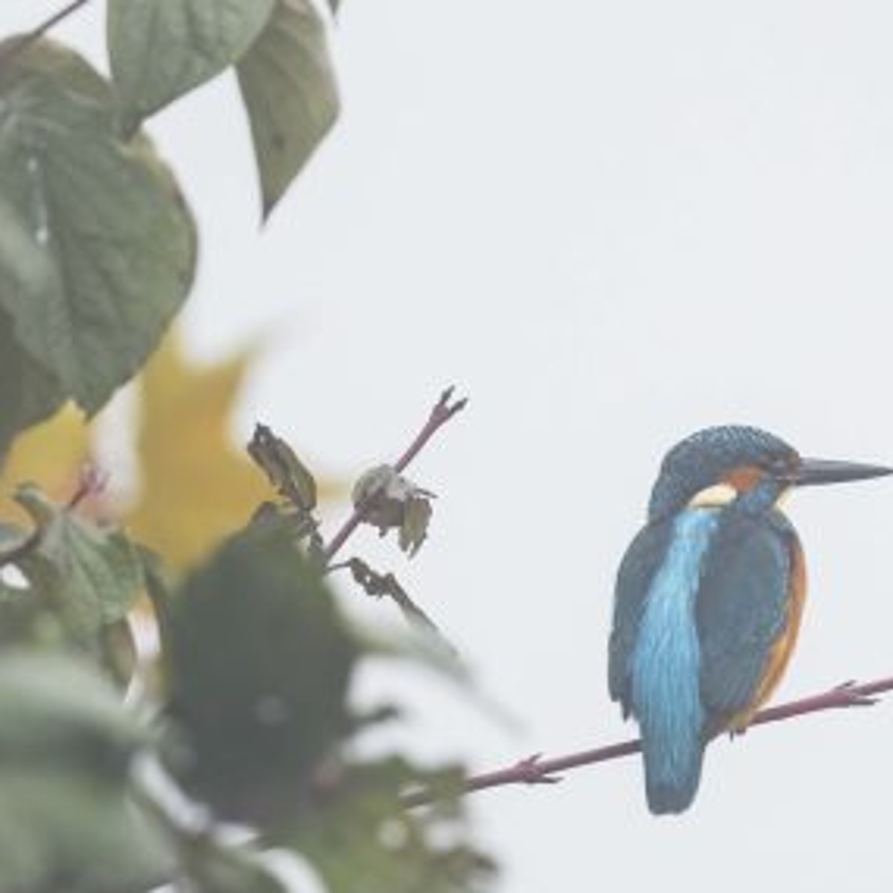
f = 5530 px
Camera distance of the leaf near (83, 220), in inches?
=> I'd say 67.3 inches.
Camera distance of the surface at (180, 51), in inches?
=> I'd say 67.0 inches.
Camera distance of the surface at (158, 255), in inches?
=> I'd say 67.6 inches.
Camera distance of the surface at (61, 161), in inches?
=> I'd say 67.3 inches.
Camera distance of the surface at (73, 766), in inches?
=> I'd say 48.0 inches.
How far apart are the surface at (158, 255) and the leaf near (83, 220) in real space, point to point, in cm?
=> roughly 2.6 centimetres
